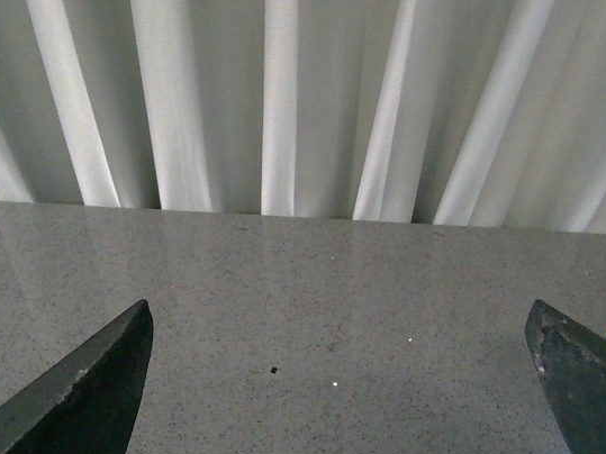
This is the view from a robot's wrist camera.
Query: Could you figure out which of the surface at (x=390, y=302) and the surface at (x=401, y=251) is farther away?
Result: the surface at (x=401, y=251)
Query: Could you figure out which of the surface at (x=545, y=164) and the surface at (x=437, y=67) is farther away?
Result: the surface at (x=545, y=164)
Query: Could you figure out which of the surface at (x=207, y=70) and the surface at (x=51, y=184) is farther away?
Result: the surface at (x=51, y=184)
Query: Camera distance of the surface at (x=193, y=112)?
Result: approximately 56.3 centimeters
Query: How far apart, point to point, are the surface at (x=545, y=164) and the surface at (x=51, y=184)?
Result: approximately 73.1 centimeters
